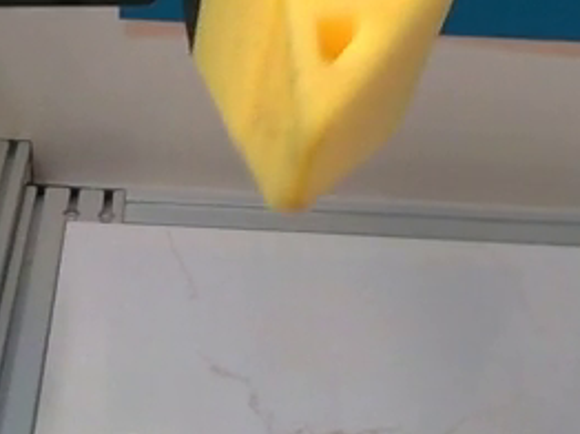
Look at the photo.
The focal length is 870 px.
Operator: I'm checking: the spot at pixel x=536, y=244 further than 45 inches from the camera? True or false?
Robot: false
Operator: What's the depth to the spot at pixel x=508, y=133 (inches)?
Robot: Around 31.9 inches.
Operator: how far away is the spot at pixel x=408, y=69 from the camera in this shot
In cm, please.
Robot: 10.2 centimetres or so.
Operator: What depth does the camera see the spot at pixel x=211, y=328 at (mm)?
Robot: Approximately 618 millimetres.
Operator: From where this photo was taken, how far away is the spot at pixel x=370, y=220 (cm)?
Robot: Close to 77.3 centimetres.
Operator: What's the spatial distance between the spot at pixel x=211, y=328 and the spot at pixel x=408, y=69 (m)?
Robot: Straight line: 0.529 metres.
